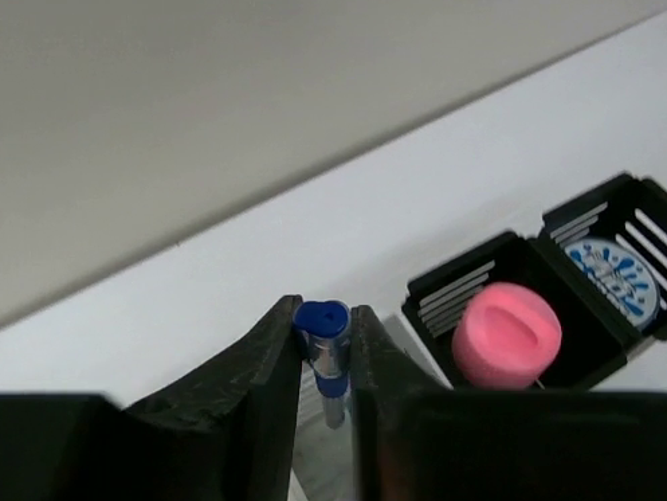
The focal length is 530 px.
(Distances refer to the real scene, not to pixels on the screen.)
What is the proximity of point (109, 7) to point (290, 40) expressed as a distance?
110 millimetres

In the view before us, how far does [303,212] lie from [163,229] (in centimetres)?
10.6

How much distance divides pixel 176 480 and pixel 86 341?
13.96 inches

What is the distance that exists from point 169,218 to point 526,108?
0.335 metres

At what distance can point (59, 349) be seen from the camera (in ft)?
1.143

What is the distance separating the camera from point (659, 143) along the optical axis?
1.525 ft

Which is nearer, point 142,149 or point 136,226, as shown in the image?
point 142,149

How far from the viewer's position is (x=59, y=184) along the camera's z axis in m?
0.307

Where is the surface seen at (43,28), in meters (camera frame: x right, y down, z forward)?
(-0.131, -0.100, 0.240)

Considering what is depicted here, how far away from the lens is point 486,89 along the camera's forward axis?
49.6 centimetres

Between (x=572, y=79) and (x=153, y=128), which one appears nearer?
(x=153, y=128)

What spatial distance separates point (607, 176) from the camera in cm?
44.1

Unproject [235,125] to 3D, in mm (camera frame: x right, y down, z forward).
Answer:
(-65, -83, 351)

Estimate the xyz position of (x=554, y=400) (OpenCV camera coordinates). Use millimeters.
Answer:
(15, 10, 34)

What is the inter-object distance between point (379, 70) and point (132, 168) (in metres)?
0.190

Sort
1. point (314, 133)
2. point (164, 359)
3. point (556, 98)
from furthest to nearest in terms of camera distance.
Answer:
point (556, 98) > point (314, 133) > point (164, 359)

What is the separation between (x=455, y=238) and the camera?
15.87 inches

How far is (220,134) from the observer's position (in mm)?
350

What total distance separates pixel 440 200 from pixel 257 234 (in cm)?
14.9

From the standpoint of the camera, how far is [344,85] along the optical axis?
38.2cm

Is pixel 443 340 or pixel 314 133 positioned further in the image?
pixel 314 133

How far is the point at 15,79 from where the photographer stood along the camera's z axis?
250 mm

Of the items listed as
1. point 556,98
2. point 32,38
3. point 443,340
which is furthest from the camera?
point 556,98
